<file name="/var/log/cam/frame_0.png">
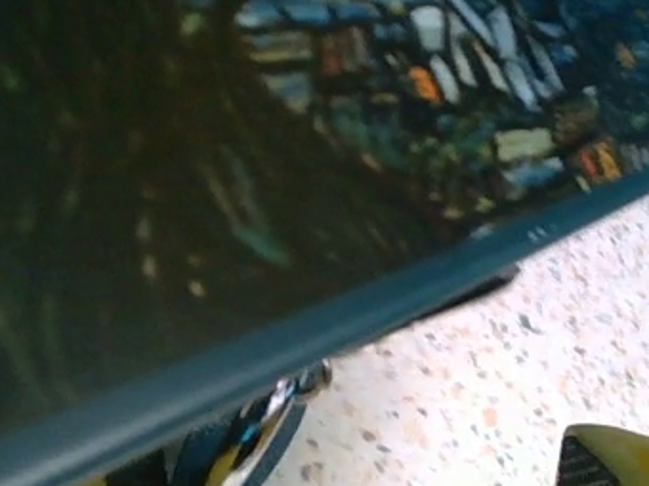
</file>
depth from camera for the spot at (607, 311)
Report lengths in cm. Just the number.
19.8

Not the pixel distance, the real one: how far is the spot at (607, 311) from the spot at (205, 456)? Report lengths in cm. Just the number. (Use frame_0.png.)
12.8

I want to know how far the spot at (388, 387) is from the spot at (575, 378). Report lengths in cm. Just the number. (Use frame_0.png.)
6.1

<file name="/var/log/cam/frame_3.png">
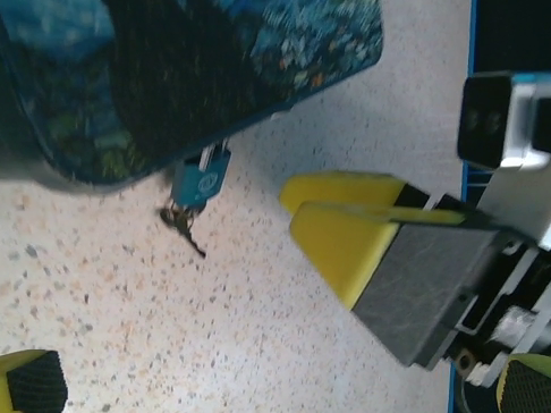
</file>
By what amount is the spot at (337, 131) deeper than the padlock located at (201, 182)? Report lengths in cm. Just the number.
14.0

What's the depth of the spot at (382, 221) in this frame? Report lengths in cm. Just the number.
15.2

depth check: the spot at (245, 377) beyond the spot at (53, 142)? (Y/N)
Y

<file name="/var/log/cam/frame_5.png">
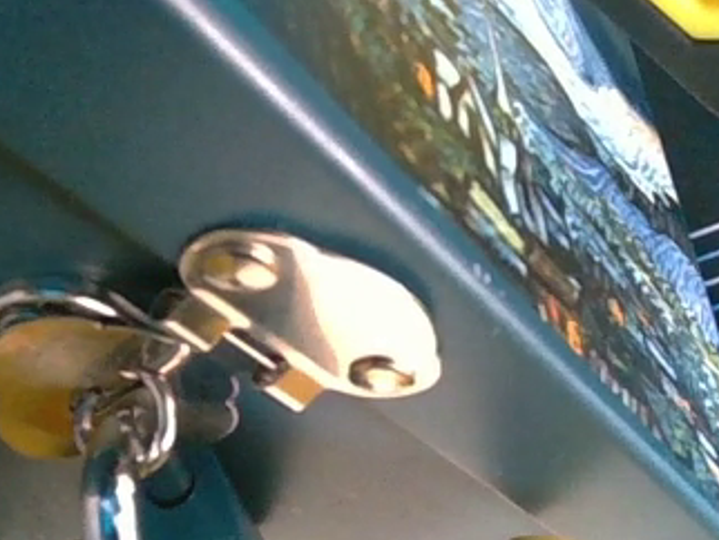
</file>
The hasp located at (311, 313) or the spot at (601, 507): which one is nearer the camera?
hasp located at (311, 313)

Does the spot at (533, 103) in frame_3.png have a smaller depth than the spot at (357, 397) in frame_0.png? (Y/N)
N

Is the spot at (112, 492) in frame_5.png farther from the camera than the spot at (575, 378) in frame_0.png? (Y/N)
N

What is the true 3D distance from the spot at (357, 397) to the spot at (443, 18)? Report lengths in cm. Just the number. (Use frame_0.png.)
9.2

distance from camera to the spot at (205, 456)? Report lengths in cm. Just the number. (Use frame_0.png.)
11.2

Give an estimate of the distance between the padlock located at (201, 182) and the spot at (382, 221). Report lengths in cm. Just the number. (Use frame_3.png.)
8.0

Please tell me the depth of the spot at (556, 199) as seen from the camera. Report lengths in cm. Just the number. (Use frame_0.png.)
6.1

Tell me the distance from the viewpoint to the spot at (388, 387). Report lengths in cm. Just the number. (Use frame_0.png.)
14.3

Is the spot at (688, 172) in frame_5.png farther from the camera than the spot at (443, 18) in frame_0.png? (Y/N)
Y

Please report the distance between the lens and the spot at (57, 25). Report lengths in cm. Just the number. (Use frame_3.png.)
8.6

